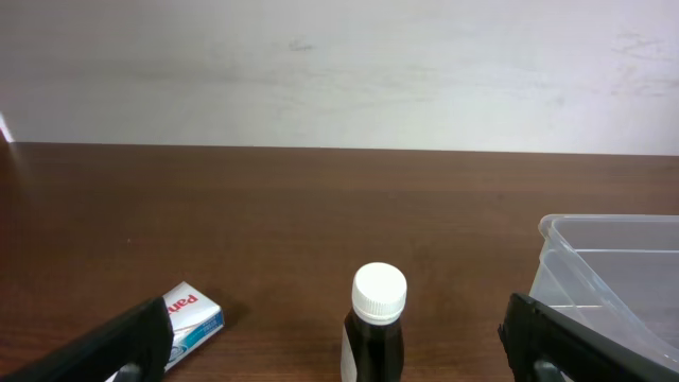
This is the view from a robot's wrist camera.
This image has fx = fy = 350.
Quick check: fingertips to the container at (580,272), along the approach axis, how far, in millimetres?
106 millimetres ahead.
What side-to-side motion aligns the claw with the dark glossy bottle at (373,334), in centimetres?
1.9 centimetres to the right to line up with the dark glossy bottle at (373,334).
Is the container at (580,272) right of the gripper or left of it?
Going by the photo, right.
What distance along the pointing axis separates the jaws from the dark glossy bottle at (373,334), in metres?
About 0.064 metres along the axis.
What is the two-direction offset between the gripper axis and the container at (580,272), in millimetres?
Aligning the claw with the container at (580,272) in the gripper's own frame takes 157 millimetres to the right and 73 millimetres down.
